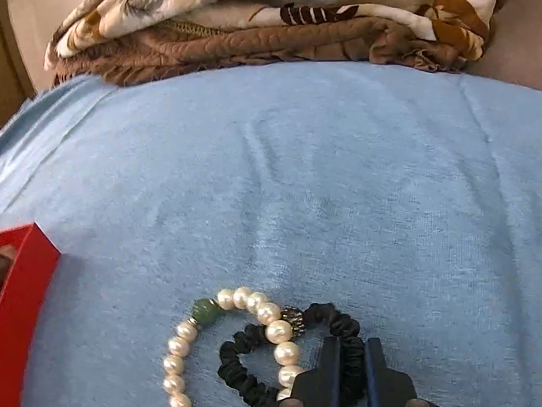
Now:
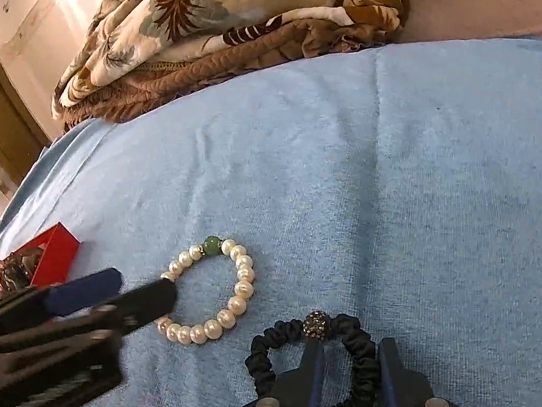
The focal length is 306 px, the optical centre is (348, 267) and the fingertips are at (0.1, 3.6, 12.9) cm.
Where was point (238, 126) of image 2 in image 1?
[313, 137]
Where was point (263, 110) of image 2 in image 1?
[345, 121]
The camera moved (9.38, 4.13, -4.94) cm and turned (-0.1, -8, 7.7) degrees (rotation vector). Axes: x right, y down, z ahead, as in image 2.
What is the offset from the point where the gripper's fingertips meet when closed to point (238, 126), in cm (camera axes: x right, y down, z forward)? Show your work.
Same point in image 1: (313, 137)
Lens distortion: too large to triangulate
Estimated depth ~ 25.1 cm
Right of the camera ~ -10.2 cm
Down from the camera ~ -13.1 cm
Offset = (right, down, depth) - fingertips = (-10.2, -13.1, 25.1) - (0.1, 3.6, 12.9) = (-10.3, -16.7, 12.2) cm
Would the fingertips close on that exact spot? no
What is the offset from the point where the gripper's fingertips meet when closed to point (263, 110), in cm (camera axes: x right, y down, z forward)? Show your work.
Same point in image 1: (345, 121)
Lens distortion: too large to triangulate
Estimated depth ~ 25.8 cm
Right of the camera ~ -8.1 cm
Down from the camera ~ -15.0 cm
Offset = (right, down, depth) - fingertips = (-8.1, -15.0, 25.8) - (0.1, 3.6, 12.9) = (-8.2, -18.6, 12.9) cm
Would the fingertips close on that exact spot? no
